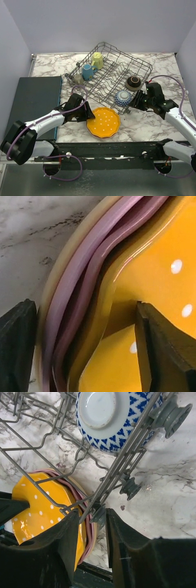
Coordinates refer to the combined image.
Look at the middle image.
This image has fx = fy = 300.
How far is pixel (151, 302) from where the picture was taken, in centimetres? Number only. 15.8
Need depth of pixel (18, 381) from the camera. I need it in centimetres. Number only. 11.5
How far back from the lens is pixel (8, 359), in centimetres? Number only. 10.5
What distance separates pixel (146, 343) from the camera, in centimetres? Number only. 12.1
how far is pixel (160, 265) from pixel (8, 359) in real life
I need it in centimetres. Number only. 8.5
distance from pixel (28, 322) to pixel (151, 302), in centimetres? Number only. 6.4
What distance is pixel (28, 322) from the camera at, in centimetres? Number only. 13.0
